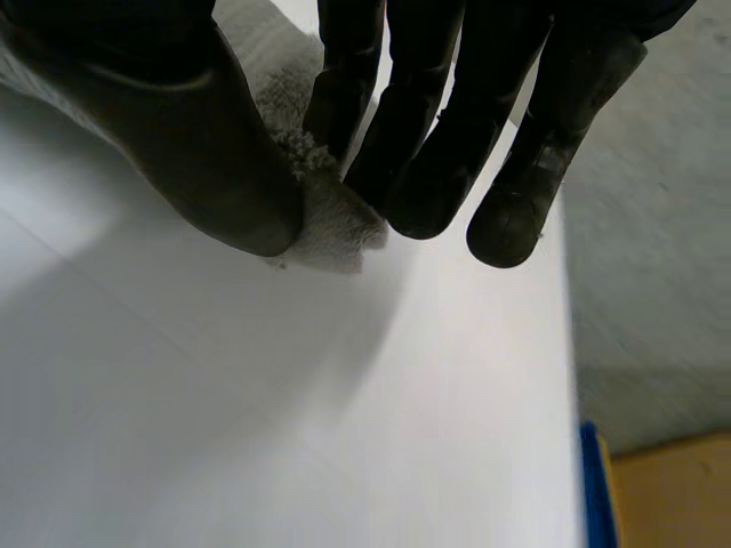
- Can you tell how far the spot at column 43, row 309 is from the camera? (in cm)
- I'd estimate 13.4 cm.
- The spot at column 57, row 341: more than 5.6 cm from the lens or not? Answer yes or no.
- Yes
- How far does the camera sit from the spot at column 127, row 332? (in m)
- That's 0.146 m.
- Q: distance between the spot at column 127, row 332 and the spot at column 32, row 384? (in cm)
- ~2.9 cm
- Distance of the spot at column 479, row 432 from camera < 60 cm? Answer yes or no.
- Yes
